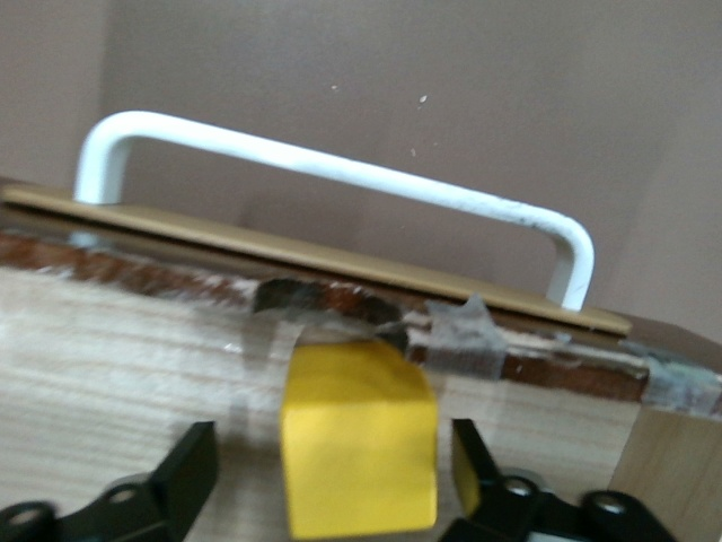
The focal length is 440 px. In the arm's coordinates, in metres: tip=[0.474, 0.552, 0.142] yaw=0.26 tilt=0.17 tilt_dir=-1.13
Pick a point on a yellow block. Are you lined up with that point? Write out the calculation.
Yellow block: at (355, 435)
Spot straight below the gripper: (334, 431)
Offset right in the picture ≈ 0.007 m
Offset up in the picture ≈ 0.020 m
Picture right, in the arm's axes = (cos(yaw), sin(yaw)) = (cos(0.26), sin(0.26)) = (0.966, 0.257)
Picture up, in the arm's axes = (-sin(yaw), cos(yaw)) = (-0.257, 0.966)
Move = offset right × picture right + offset up × picture up = 0.007 × (0.966, 0.257) + 0.020 × (-0.257, 0.966) = (0.002, 0.021) m
New position = tip + move = (0.474, 0.552) + (0.002, 0.021) = (0.476, 0.573) m
Length of the move = √(0.002² + 0.021²) = 0.021 m
Lined up (within 0.02 m)? 0.021 ≥ 0.02, so no
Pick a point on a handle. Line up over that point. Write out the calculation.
Handle: at (337, 169)
Spot straight below the gripper: (334, 431)
Offset right in the picture ≈ 0.004 m
Offset up in the picture ≈ 0.096 m
Picture right, in the arm's axes = (cos(yaw), sin(yaw)) = (cos(0.26), sin(0.26)) = (0.966, 0.257)
Picture up, in the arm's axes = (-sin(yaw), cos(yaw)) = (-0.257, 0.966)
Move = offset right × picture right + offset up × picture up = 0.004 × (0.966, 0.257) + 0.096 × (-0.257, 0.966) = (-0.021, 0.094) m
New position = tip + move = (0.474, 0.552) + (-0.021, 0.094) = (0.453, 0.646) m
Length of the move = √((-0.021)² + 0.094²) = 0.096 m
Lined up before moving (within 0.02 m)? 0.096 ≥ 0.02, so no
